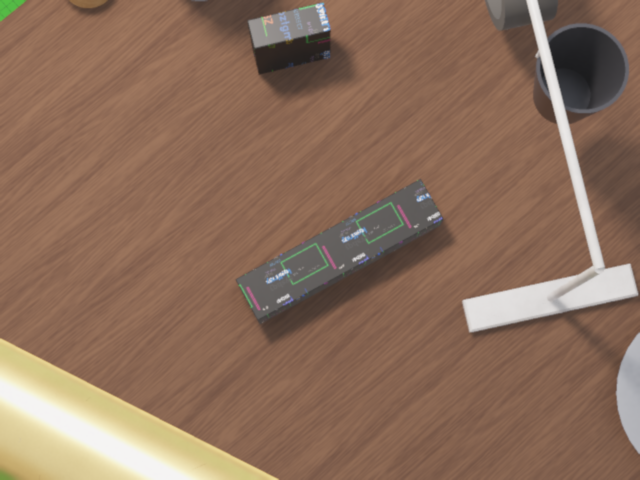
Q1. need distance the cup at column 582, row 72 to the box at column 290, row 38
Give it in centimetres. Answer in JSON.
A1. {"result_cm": 25.9}

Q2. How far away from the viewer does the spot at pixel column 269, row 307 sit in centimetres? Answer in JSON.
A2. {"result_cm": 118.2}

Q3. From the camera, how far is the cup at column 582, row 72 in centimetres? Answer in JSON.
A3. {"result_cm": 113.1}

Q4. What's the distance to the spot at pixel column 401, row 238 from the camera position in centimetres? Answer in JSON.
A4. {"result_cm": 119.1}

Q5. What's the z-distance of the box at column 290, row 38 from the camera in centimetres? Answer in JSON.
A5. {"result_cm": 117.2}

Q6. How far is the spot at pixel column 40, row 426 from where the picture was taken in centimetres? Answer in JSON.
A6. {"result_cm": 57.6}

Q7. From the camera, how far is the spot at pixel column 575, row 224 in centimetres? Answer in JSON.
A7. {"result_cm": 123.4}

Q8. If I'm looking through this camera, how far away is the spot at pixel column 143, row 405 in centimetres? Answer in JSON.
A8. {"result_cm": 121.0}

